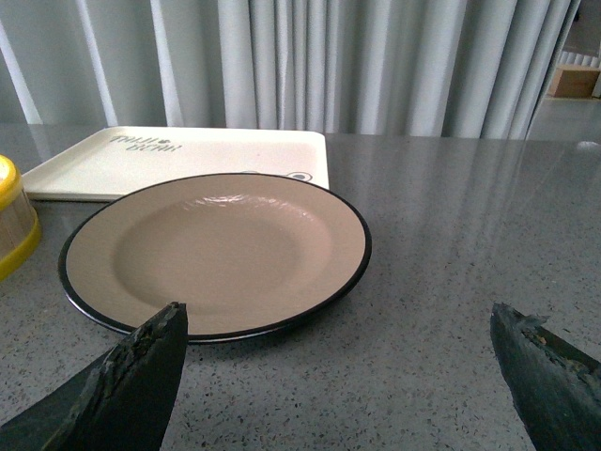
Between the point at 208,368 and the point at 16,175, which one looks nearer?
the point at 208,368

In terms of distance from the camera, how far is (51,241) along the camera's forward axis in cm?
36.5

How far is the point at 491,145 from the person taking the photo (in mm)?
679

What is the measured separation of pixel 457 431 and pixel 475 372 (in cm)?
4.8

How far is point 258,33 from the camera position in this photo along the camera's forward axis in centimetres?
61.6

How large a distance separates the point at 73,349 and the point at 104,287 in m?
0.053

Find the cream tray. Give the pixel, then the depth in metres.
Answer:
[169,160], 0.563 metres

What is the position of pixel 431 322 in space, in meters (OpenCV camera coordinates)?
(0.097, 0.069, 0.278)

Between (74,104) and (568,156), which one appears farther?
(74,104)

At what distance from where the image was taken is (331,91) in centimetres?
67.0

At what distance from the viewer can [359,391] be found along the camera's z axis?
225mm

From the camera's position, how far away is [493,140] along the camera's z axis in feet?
2.305

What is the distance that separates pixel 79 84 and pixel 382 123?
0.593m

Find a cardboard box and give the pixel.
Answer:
[576, 80]

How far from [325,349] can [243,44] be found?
552 millimetres

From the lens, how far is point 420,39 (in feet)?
2.135

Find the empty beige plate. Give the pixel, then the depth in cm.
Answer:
[225,250], 32.5 cm

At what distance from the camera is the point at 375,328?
10.70 inches

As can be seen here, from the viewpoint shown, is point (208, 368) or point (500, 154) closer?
point (208, 368)

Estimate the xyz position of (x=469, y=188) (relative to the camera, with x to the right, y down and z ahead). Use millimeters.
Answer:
(226, -56, 500)
